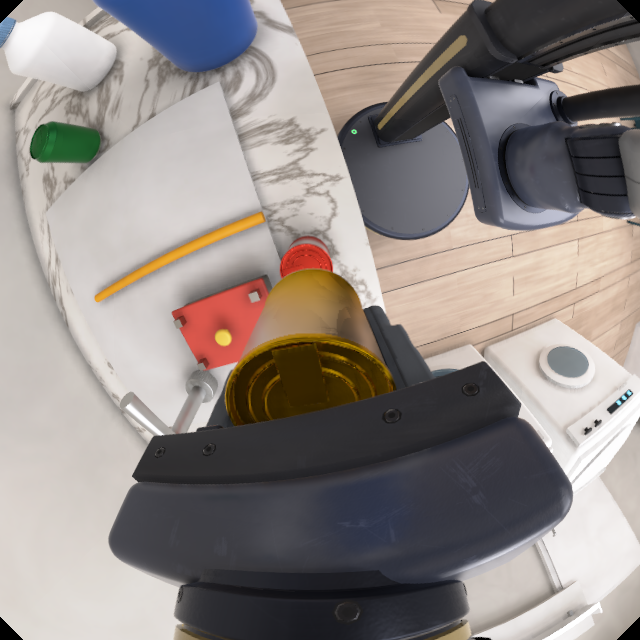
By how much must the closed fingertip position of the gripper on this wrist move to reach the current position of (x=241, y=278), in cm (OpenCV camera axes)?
(-11.5, -7.2, 22.0)

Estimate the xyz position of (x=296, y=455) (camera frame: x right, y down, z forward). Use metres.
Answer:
(-0.005, 0.031, 0.055)

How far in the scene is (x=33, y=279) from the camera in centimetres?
32.3

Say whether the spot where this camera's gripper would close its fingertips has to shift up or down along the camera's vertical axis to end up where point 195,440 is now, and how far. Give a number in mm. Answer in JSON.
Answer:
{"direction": "down", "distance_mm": 26}

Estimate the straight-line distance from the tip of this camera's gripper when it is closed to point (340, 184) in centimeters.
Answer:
26.7

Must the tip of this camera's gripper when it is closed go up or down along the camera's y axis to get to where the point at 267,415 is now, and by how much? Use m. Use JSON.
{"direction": "down", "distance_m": 0.025}

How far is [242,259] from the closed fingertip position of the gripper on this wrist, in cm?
25.6

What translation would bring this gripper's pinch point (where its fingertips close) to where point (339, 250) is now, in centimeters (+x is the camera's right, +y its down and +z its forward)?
(3.0, -11.1, 21.6)

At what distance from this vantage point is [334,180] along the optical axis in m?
0.329

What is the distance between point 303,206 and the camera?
34.4 centimetres

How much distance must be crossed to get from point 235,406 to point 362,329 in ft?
0.182

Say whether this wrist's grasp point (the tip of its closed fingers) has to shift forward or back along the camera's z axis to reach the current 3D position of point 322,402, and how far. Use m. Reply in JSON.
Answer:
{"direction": "back", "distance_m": 0.068}

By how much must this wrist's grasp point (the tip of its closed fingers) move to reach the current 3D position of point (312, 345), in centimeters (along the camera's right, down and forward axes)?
(-0.1, -0.3, -7.8)

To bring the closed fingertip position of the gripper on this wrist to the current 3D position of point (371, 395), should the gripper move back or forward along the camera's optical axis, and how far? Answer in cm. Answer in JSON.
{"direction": "back", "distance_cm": 6.6}

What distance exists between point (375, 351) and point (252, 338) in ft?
0.146

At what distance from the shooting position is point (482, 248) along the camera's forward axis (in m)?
1.223

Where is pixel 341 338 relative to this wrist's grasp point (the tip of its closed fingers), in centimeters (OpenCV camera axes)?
(0.8, -0.5, -7.8)

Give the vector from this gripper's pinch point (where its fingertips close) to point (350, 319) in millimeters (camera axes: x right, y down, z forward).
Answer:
(13, -10, -59)

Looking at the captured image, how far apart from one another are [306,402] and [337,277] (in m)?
0.082

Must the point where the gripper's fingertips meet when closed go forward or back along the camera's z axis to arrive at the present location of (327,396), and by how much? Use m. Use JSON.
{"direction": "back", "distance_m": 0.069}
